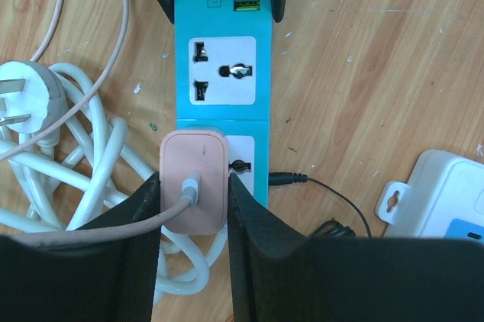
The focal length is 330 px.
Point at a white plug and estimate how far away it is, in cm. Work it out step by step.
Location: (28, 104)
Opposite edges: (6, 125), (47, 68)
Apparent size = sqrt((47 - 6)^2 + (125 - 68)^2) = 70 px
Physical size ≈ 3.3 cm
Depth = focal length * physical size / apparent size = 330 * 3.3 / 70 = 15.6 cm
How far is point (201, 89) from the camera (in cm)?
17.0
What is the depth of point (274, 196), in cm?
21.1
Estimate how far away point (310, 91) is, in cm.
20.1
